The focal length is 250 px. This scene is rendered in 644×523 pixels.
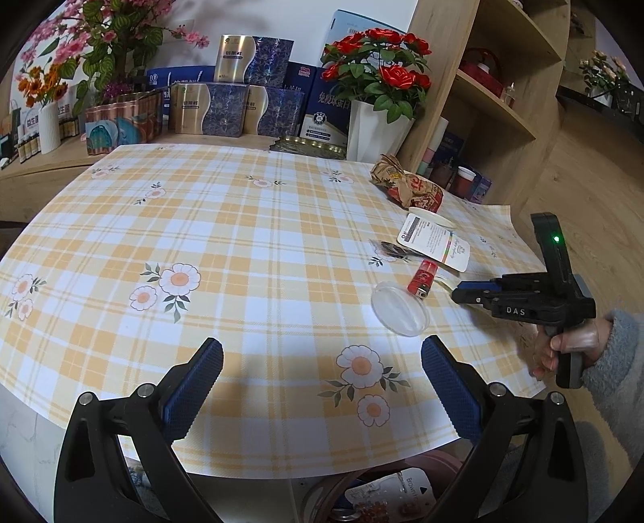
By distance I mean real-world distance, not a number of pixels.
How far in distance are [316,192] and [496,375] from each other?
1.184 ft

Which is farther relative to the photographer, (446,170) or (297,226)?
(446,170)

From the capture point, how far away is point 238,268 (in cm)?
22.5

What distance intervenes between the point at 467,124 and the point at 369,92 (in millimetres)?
650

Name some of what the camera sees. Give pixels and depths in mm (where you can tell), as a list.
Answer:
- bin (318, 499)
- wooden shelf (495, 104): 457 mm
- lighter (420, 279): 270 mm
- checked tablecloth (226, 225): 268 mm

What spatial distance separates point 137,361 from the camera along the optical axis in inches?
5.16

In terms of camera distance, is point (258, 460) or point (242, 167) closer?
point (258, 460)

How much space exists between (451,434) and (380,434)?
2.64 inches

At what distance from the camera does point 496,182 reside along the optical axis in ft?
2.339

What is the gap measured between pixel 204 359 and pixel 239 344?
0.082 metres

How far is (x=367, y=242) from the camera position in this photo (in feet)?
1.037

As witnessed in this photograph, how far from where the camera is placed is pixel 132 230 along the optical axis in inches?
8.66

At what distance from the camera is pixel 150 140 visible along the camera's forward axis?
0.511m

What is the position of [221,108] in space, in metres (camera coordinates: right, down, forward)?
(-0.278, -0.449, 0.556)

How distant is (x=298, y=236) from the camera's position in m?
0.286

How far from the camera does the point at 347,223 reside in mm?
336

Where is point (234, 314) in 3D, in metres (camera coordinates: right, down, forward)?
(-0.068, 0.038, 0.188)

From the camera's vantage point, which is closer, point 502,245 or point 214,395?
point 214,395
